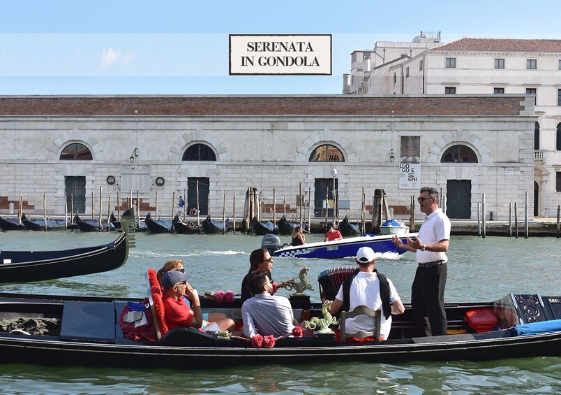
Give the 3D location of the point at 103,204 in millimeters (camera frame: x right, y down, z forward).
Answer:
(-7211, 284, 33156)

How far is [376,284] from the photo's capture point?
7.14m

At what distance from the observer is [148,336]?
7.48 metres

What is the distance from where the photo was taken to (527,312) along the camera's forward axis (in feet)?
26.0

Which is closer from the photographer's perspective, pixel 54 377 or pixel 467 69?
pixel 54 377

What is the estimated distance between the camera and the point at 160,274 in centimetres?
749

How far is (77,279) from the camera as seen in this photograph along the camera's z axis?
1528 centimetres

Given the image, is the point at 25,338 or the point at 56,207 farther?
the point at 56,207

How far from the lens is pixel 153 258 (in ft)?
64.9

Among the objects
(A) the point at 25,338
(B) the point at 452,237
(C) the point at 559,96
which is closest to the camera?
(A) the point at 25,338

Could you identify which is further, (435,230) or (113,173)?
(113,173)

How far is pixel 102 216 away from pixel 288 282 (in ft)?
82.9

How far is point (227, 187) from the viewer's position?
107ft

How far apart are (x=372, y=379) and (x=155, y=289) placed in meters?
2.12

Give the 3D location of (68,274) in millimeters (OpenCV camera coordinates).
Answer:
(-3617, 1311, 13891)

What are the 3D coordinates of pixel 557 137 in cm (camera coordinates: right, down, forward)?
(1497, -325, 4400)

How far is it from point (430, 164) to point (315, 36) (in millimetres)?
6715

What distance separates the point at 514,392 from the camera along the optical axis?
7113mm

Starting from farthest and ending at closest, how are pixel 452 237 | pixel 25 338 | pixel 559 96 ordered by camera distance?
pixel 559 96 > pixel 452 237 > pixel 25 338

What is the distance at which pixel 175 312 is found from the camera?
7266 mm

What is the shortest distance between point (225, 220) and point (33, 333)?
21.6 metres

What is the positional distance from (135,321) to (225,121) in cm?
2540

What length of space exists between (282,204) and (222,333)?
2487 centimetres
